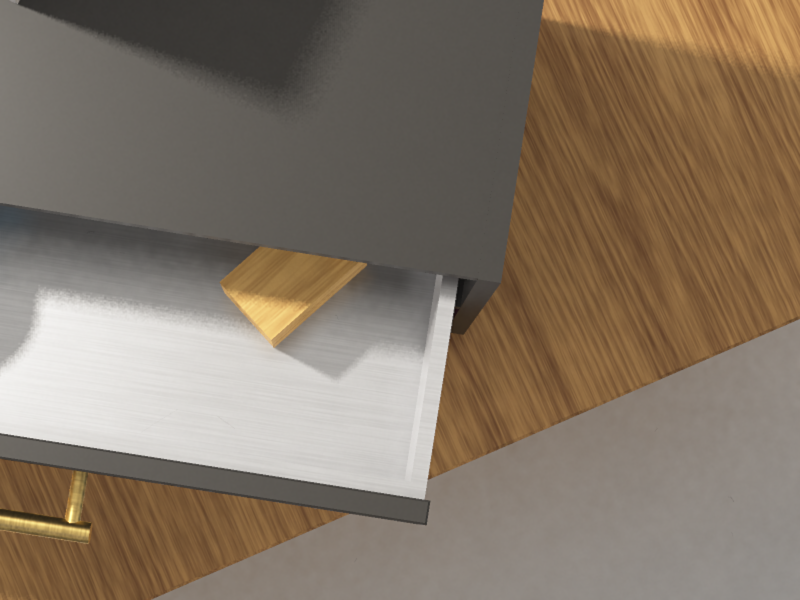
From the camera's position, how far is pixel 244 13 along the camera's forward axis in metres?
1.108

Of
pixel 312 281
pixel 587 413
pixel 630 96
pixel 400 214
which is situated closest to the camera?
pixel 400 214

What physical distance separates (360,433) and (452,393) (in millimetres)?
180

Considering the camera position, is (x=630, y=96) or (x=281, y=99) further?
(x=630, y=96)

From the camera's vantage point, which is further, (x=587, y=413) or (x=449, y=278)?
(x=587, y=413)

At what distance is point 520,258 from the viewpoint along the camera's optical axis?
1.421m

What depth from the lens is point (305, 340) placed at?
49.01 inches

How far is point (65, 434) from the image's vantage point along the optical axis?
112.6 centimetres

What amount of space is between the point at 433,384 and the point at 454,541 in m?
0.908

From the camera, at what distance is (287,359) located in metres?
1.243

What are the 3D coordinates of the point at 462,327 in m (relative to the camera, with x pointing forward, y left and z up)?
(1.366, -0.037, -0.016)

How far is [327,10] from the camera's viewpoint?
1109mm

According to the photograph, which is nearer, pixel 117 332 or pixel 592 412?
pixel 117 332

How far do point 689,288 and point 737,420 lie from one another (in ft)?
2.104

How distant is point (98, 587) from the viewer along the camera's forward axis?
1395mm

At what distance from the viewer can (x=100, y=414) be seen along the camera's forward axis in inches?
48.74

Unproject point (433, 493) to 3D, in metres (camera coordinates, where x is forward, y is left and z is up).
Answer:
(2.028, -0.030, -0.170)

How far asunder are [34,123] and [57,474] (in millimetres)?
357

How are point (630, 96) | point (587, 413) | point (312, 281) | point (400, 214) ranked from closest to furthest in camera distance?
1. point (400, 214)
2. point (312, 281)
3. point (630, 96)
4. point (587, 413)

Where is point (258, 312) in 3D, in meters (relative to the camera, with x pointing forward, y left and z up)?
(1.188, 0.073, -0.006)

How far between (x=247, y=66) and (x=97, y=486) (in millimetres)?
388

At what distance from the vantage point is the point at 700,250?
1.425m

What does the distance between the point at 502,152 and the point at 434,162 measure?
0.108 feet
